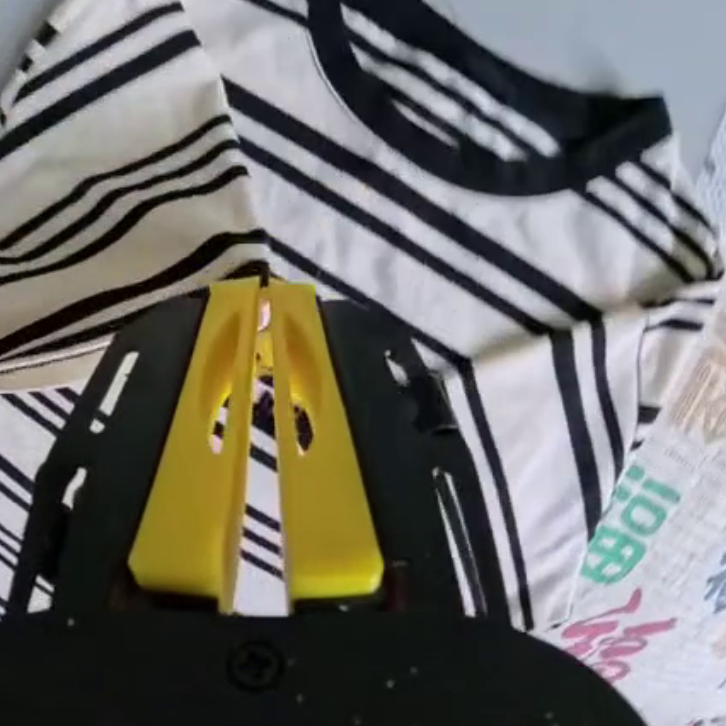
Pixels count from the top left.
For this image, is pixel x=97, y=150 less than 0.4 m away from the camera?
Yes.
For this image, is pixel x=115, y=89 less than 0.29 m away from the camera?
Yes.
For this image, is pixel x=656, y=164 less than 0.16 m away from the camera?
No.
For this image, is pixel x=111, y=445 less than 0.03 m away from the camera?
No.
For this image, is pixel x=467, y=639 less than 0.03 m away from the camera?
No.
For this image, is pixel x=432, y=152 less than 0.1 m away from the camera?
No.
